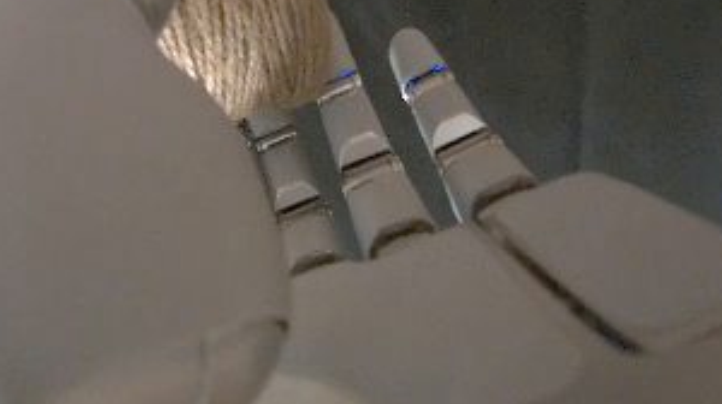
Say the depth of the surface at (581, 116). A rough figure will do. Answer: approximately 41 centimeters
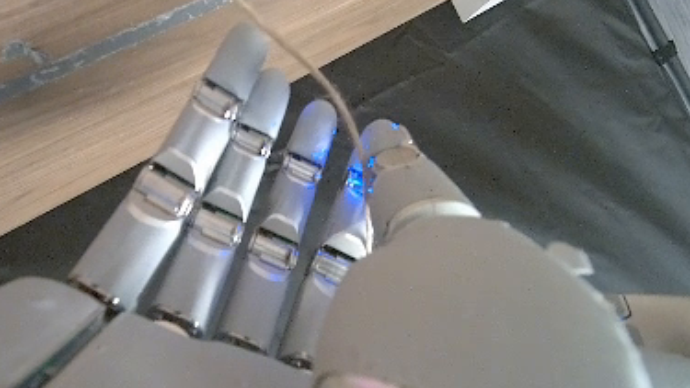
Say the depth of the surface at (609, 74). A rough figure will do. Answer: approximately 91 centimeters
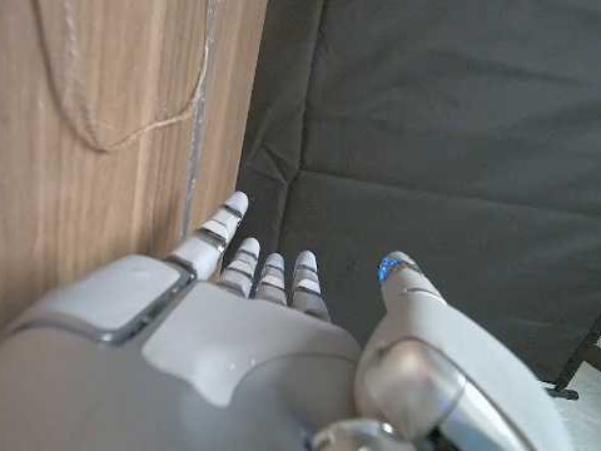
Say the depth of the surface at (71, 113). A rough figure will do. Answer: approximately 9 centimeters
